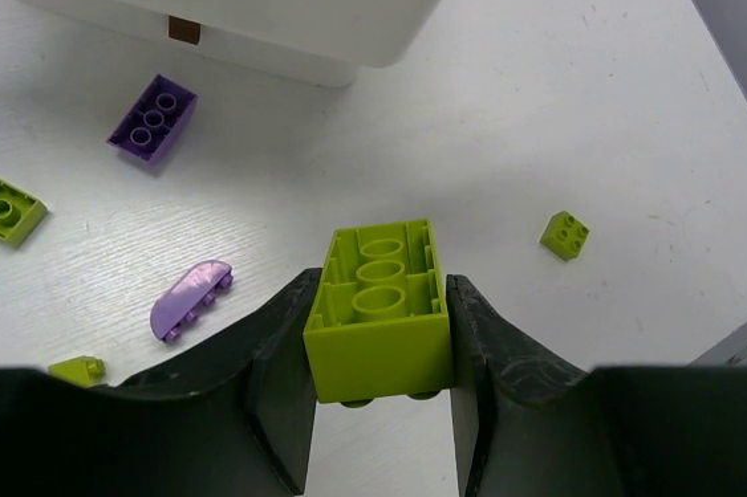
Towing the lime studded plastic brick seen at x=378, y=328 and the purple lego seen at x=157, y=118 away from the lens together, is the lime studded plastic brick seen at x=378, y=328 the trailing one?
yes
In a coordinate system for this image where y increases upward, would the lime studded plastic brick seen at x=378, y=328 get a lower y value than the purple lego seen at x=157, y=118?
yes
To slide the green brick seen at x=15, y=211 toward the purple lego seen at x=157, y=118, which way should I push it, left or right, from the camera's view?
right
If this image had been mistakenly mirrored left-to-right, on which side of the purple lego seen at x=157, y=118 would the lime studded plastic brick seen at x=378, y=328 appear, left or right?
left
If pixels are streamed from the bottom row upward, does the lime studded plastic brick seen at x=378, y=328 arrive before the purple lego seen at x=157, y=118?
yes
Would a stick that only spans the distance from the camera to the green brick seen at x=15, y=211 be long enough to touch the lime studded plastic brick seen at x=378, y=328 from the camera?
yes
